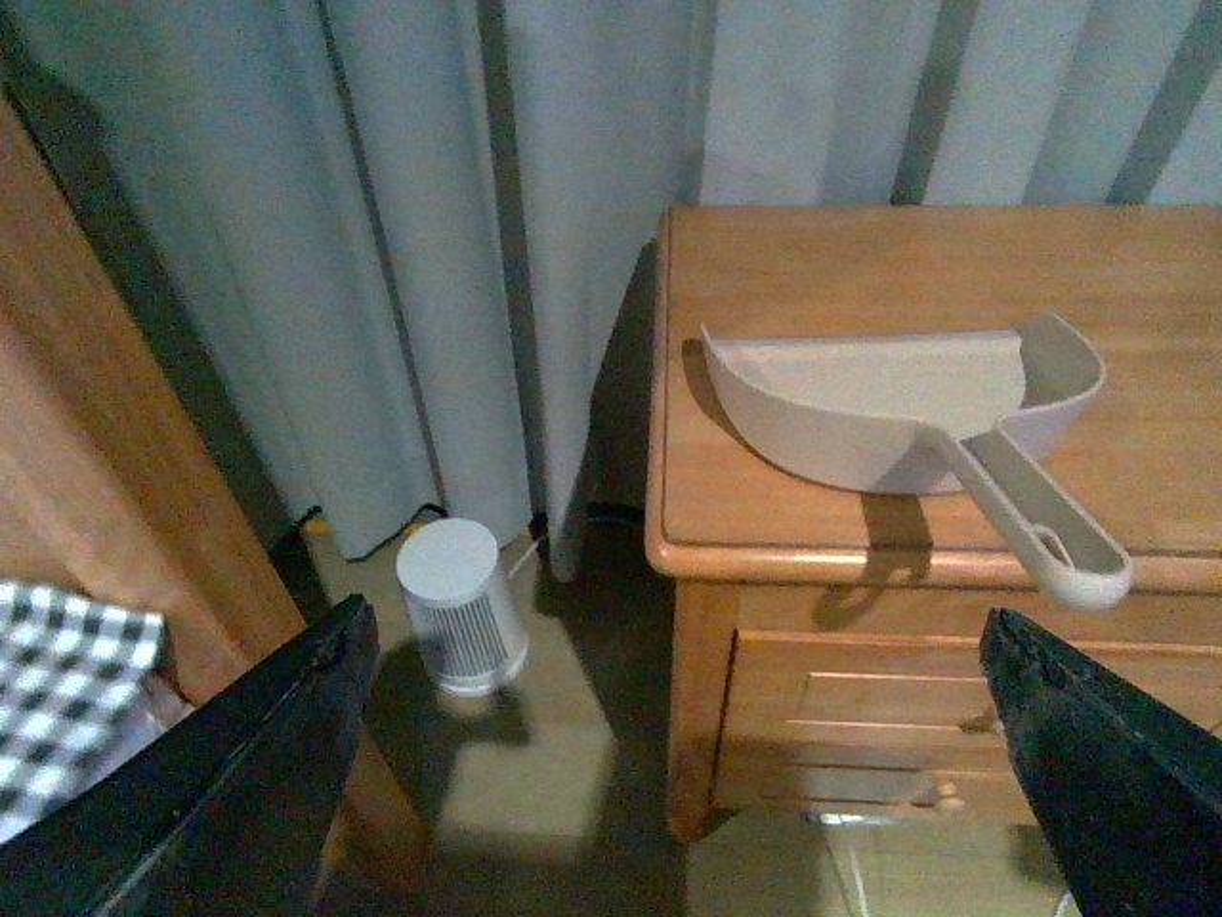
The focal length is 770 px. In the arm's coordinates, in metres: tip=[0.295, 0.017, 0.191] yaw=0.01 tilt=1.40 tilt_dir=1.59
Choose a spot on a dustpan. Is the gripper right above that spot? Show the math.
Dustpan: at (879, 394)
Spot straight below the gripper: below the image
Error right in the image ≈ 0.156 m
Error up in the image ≈ 0.335 m
Image right, in the arm's axes = (cos(yaw), sin(yaw)) = (cos(0.01), sin(0.01)) = (1.000, 0.010)
Image up, in the arm's axes = (-sin(yaw), cos(yaw)) = (-0.010, 1.000)
Move = error right × image right + error up × image up = 0.156 × (1.000, 0.010) + 0.335 × (-0.010, 1.000) = (0.153, 0.337) m
Goal = tip + move = (0.295, 0.017) + (0.153, 0.337) = (0.448, 0.354) m
Distance to move = √(0.153² + 0.337²) = 0.370 m
Lined up (within 0.02 m)? 0.370 ≥ 0.02, so no
